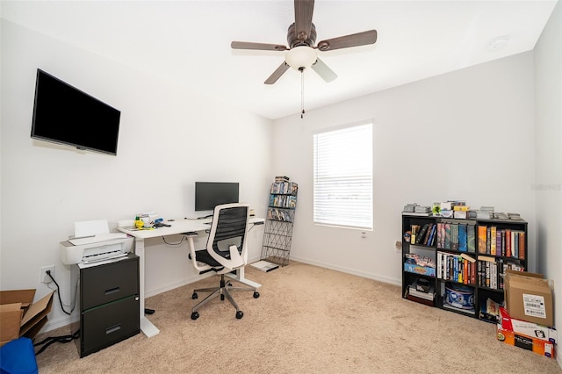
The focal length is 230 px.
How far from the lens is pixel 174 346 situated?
1.87 metres

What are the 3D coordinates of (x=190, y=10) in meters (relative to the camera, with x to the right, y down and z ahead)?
(-0.69, -1.35, 1.78)

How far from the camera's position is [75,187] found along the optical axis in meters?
2.22

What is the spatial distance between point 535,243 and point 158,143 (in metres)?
4.12

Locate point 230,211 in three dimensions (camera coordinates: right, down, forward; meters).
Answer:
(-0.51, 0.24, 2.35)

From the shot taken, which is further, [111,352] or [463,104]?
[463,104]

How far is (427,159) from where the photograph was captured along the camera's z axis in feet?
9.29

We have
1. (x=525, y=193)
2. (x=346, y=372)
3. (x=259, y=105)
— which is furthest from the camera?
(x=259, y=105)

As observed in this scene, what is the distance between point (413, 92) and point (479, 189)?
4.48ft

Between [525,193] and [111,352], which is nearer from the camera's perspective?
[111,352]

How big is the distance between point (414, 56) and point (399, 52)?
0.20m

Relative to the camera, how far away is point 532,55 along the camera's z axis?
226 centimetres

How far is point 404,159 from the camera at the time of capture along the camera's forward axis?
118 inches

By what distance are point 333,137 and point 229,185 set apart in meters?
1.78

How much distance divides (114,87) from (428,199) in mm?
3771

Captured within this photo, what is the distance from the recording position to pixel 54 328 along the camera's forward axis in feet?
6.82

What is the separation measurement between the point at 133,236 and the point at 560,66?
11.9 feet

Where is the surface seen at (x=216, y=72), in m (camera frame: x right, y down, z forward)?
(-0.75, -1.33, 2.71)

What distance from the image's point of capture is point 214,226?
2.25 m

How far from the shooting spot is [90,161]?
2312 mm

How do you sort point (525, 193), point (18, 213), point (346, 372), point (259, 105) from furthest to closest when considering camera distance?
point (259, 105) > point (525, 193) > point (18, 213) > point (346, 372)

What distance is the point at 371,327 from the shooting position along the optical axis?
2.11 m

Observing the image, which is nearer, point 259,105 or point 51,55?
point 51,55
